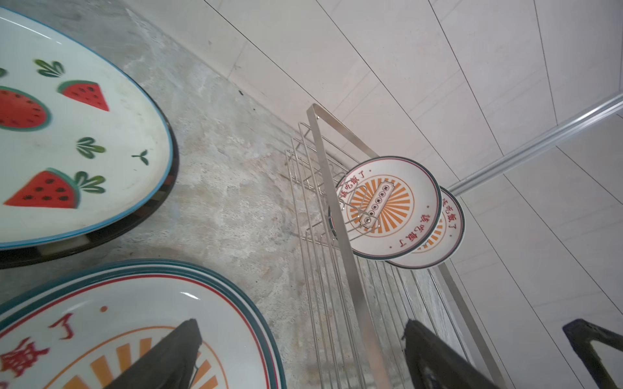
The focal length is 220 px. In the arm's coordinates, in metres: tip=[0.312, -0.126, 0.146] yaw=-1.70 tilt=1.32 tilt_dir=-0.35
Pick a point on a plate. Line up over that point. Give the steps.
Plate: pixel (79, 328)
Spot straight below the gripper: (184, 379)
Error right in the picture ~ -0.077 m
Error up in the picture ~ 0.014 m
Picture right, in the arm's axes = (cos(yaw), sin(yaw)) = (cos(-1.70), sin(-1.70)) = (-0.129, -0.992)
Picture up, in the arm's axes = (-sin(yaw), cos(yaw)) = (0.992, -0.129)
Move = error right * picture right + error up * picture up = -0.077 * (-0.129, -0.992) + 0.014 * (0.992, -0.129) = (0.024, 0.075) m
Goal = tip + move = (0.312, -0.126) + (0.024, 0.075) = (0.336, -0.051) m
Length of the move = sqrt(0.024**2 + 0.075**2) = 0.079 m
Lined up before the move (within 0.02 m)? 0.079 >= 0.02, so no
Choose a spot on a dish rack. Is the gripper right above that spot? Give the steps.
Dish rack: pixel (364, 295)
Spot straight below the gripper: (184, 379)
Error right in the picture ~ 0.092 m
Error up in the picture ~ 0.049 m
Picture right, in the arm's axes = (cos(yaw), sin(yaw)) = (cos(-1.70), sin(-1.70)) = (-0.129, -0.992)
Picture up, in the arm's axes = (-sin(yaw), cos(yaw)) = (0.992, -0.129)
Move = error right * picture right + error up * picture up = 0.092 * (-0.129, -0.992) + 0.049 * (0.992, -0.129) = (0.037, -0.098) m
Goal = tip + move = (0.312, -0.126) + (0.037, -0.098) = (0.349, -0.224) m
Length of the move = sqrt(0.037**2 + (-0.098)**2) = 0.105 m
Lined up (within 0.02 m)? 0.105 >= 0.02, so no
